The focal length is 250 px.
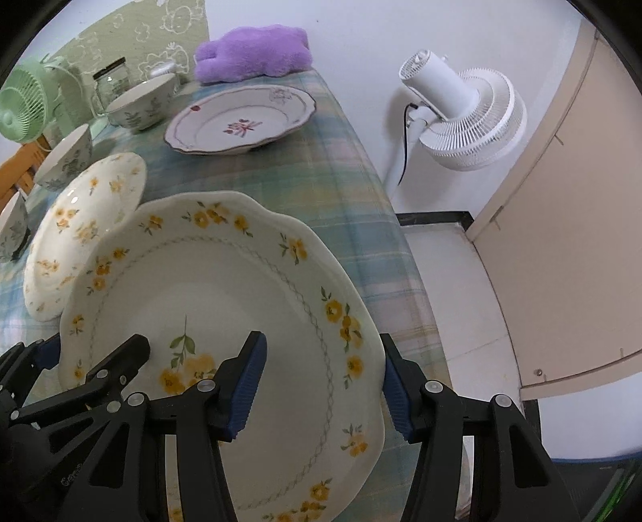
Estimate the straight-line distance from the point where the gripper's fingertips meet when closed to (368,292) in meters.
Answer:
0.05

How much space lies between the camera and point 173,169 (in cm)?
22.0

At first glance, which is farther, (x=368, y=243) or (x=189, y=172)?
(x=189, y=172)

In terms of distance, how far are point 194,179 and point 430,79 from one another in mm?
428

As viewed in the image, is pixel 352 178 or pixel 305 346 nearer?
pixel 305 346

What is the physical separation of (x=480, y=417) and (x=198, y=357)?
0.14 m

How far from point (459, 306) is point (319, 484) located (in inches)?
41.43

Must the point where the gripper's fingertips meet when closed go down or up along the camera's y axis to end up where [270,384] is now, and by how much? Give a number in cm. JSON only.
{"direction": "down", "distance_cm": 2.1}

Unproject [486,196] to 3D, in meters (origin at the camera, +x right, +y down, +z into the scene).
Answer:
(0.782, -0.366, 0.924)

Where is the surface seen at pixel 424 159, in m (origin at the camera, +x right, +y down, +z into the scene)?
(0.363, -0.399, 0.731)

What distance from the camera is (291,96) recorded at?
250 millimetres

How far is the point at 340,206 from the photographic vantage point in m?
0.20

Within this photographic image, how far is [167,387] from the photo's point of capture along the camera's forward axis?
0.375 ft

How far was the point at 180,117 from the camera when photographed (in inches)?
8.78

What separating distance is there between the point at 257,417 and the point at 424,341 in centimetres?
11.5

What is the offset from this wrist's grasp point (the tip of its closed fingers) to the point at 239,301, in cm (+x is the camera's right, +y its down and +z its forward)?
(-4.5, -2.2, 0.2)

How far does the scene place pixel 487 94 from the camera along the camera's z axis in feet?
1.00

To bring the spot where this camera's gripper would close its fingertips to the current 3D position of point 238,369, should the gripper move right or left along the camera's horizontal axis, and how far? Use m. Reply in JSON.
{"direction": "left", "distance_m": 0.033}

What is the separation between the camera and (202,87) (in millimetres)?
339

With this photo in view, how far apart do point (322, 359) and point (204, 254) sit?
0.09 m

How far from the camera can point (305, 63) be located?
340 millimetres

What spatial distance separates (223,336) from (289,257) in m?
0.06

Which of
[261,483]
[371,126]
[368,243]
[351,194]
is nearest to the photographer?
[261,483]

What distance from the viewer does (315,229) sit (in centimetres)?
18.6

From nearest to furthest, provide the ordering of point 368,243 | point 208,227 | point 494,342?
point 208,227 < point 368,243 < point 494,342

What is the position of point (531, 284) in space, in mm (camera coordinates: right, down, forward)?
(865, 40, 734)

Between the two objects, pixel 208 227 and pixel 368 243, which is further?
pixel 368 243
